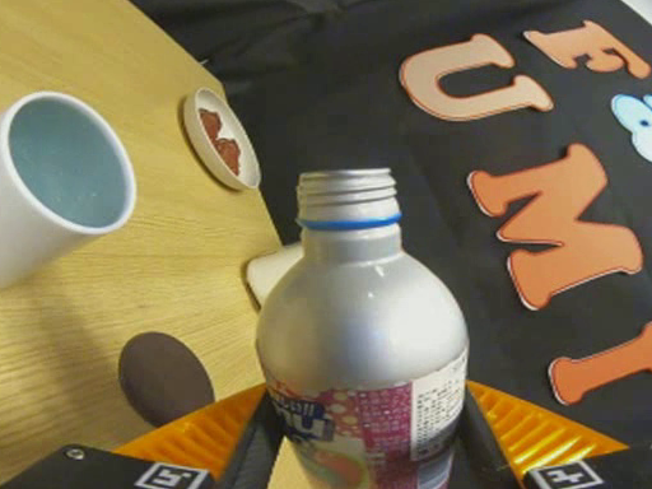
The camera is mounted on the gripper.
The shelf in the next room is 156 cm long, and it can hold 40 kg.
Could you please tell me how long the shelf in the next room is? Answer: 156 cm
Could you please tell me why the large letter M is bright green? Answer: The letter M is actually orange, not bright green.
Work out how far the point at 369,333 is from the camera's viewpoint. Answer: 10.0 cm
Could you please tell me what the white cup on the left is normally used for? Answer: It is normally used for holding drinks.
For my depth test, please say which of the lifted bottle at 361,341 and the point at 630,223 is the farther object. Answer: the point at 630,223
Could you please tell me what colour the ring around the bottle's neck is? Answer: Blue
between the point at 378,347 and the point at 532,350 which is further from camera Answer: the point at 532,350
